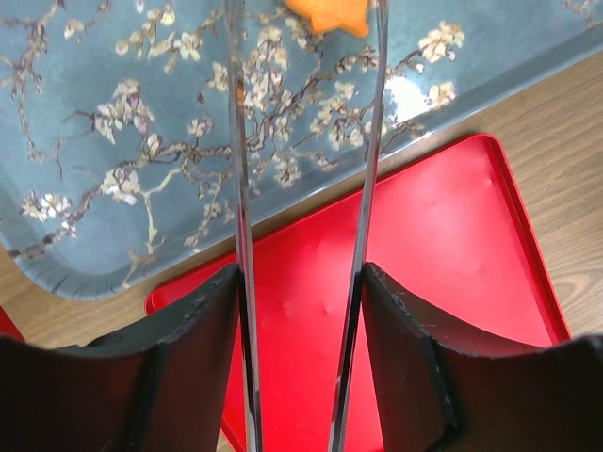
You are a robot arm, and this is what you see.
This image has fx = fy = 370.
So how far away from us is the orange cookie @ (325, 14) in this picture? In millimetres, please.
196mm
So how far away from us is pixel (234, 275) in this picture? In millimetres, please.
134mm
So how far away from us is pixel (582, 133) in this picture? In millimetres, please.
226mm
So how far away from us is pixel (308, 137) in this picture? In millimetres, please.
223mm
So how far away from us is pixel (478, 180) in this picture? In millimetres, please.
232mm
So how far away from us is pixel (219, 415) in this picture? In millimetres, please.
112mm
